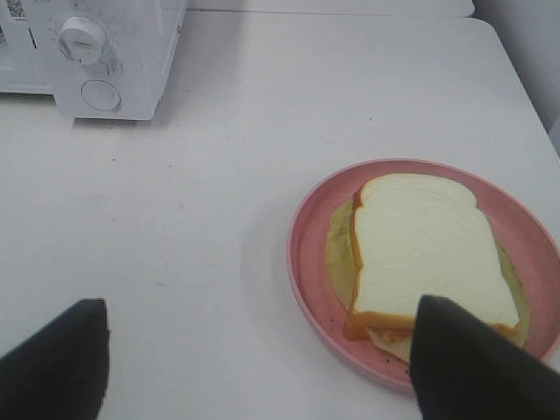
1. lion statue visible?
No
2. Depth of the surface at x=341, y=143 from the viewer? A rough figure will do.
526 mm
3. More than 700 mm between the camera and the sandwich near x=428, y=250?
No
4. Where in the image do you see a round pink plate, and how far from the camera (in mm)?
x=314, y=265, 419 mm
